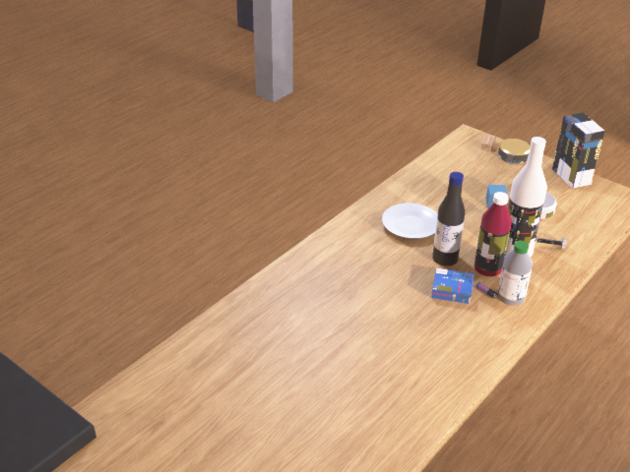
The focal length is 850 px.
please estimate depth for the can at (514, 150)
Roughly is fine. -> That's 228cm.
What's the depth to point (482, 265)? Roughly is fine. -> It's 191cm away.
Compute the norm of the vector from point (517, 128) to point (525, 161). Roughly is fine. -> About 192cm.
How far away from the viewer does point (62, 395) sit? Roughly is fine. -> It's roughly 275cm from the lens.
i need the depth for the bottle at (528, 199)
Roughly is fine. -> Roughly 187cm from the viewpoint.
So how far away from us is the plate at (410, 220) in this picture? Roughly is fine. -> Somewhere near 208cm.
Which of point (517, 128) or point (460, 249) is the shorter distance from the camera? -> Going with point (460, 249).
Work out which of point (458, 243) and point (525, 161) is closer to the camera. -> It looks like point (458, 243) is nearer.
